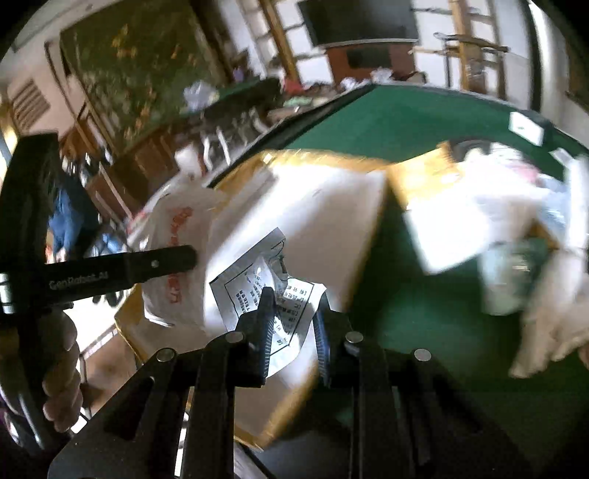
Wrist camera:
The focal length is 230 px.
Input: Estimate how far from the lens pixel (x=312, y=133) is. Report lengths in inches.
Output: ~17.5 inches
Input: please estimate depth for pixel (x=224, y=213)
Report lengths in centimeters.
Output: ~30.8 centimeters
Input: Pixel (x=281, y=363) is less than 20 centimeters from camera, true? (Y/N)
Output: Y
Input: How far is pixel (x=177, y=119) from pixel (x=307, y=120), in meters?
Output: ~2.206 meters
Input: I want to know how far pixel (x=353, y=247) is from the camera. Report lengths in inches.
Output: ~8.7 inches
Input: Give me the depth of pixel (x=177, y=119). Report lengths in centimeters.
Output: ~196.6 centimeters
